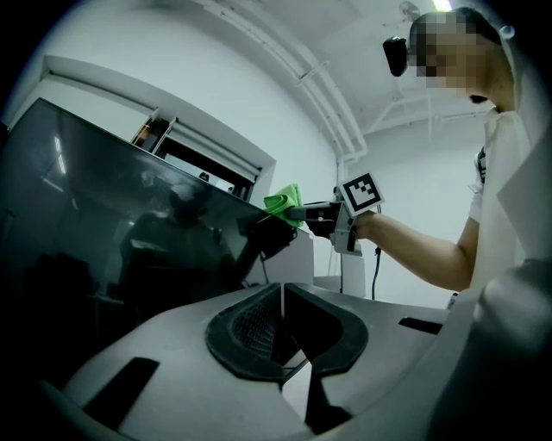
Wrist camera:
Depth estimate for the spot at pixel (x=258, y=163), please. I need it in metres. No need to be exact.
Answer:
0.94 m or so.
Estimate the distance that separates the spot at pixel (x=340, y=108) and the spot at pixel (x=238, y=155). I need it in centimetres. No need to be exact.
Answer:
Around 152 cm, point to point.
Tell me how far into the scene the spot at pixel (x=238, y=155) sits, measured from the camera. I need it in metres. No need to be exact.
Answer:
0.88 m.
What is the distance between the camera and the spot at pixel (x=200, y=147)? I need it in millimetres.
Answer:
Its depth is about 719 mm.
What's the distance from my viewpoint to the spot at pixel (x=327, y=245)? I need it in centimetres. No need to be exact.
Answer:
It's roughly 139 cm from the lens.
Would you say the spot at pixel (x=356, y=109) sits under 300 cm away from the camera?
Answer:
yes
